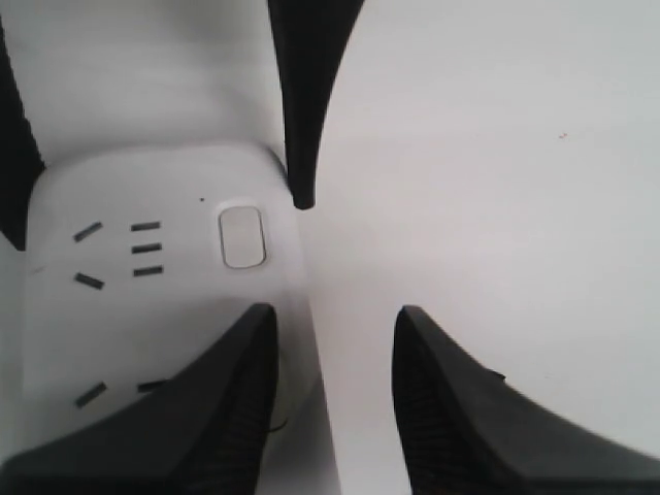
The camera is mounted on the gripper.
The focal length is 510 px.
I need to know which of the spot at x=411, y=415 and the spot at x=432, y=118 is farther from the camera.
(1) the spot at x=411, y=415
(2) the spot at x=432, y=118
2

I need to know which of the spot at x=85, y=119 and the spot at x=282, y=382 is farther from the camera.
(1) the spot at x=85, y=119
(2) the spot at x=282, y=382
1

I need to know which of the spot at x=390, y=138 and the spot at x=337, y=323 is farther from the camera.
(1) the spot at x=390, y=138
(2) the spot at x=337, y=323
1

Q: distance between the spot at x=337, y=323 and the spot at x=85, y=119?
(1) 112mm
(2) 299mm
(3) 183mm
1

Taking 300mm as the threshold, is the spot at x=561, y=251 beyond it from the camera?
(1) Yes
(2) No
2

From the spot at x=432, y=118, how far is the spot at x=411, y=415?
(1) 73mm
(2) 42mm
(3) 128mm
3

dist the spot at x=390, y=138 to the spot at x=561, y=251?
(1) 74mm
(2) 46mm
1

